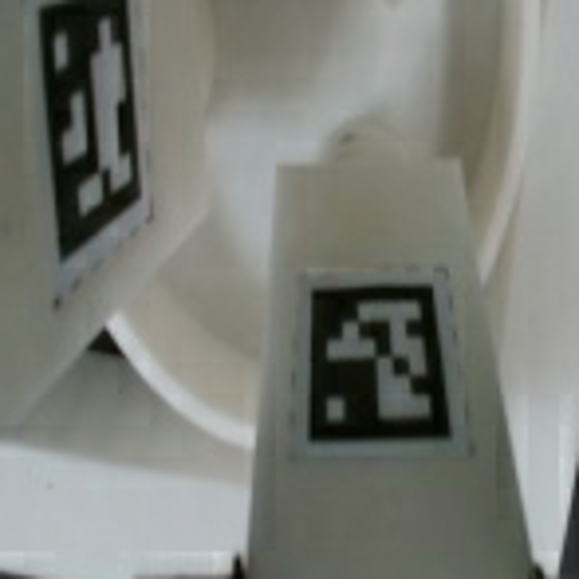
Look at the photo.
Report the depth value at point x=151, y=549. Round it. 15cm
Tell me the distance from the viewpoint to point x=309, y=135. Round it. 14cm
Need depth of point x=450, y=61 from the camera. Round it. 14cm
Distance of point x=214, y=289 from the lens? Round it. 15cm
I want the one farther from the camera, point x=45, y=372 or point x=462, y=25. point x=462, y=25
